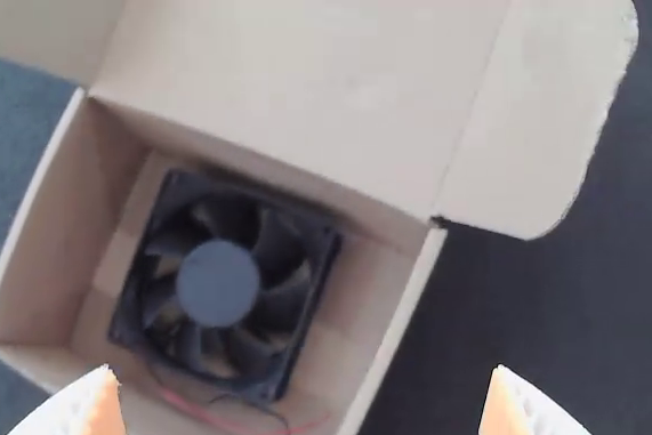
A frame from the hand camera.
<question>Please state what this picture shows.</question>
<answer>The picture shows a black cooling fan lying inside an open cardboard box.</answer>
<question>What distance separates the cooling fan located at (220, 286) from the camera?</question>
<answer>302 mm</answer>
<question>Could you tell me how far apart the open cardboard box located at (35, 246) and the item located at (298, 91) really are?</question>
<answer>142 mm</answer>
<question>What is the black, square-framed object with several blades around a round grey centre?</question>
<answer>A cooling fan</answer>
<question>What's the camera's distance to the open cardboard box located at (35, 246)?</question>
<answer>276 mm</answer>
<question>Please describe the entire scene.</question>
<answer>An open cardboard box holds a black cooling fan with red and black wires. The box rests on a dark surface, with a bluish-grey area visible on the left. The tips of two gripper fingers, coloured white and orange, appear at the lower edge of the view.</answer>
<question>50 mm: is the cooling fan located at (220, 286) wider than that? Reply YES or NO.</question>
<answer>YES</answer>
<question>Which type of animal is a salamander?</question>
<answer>A salamander is an amphibian.</answer>
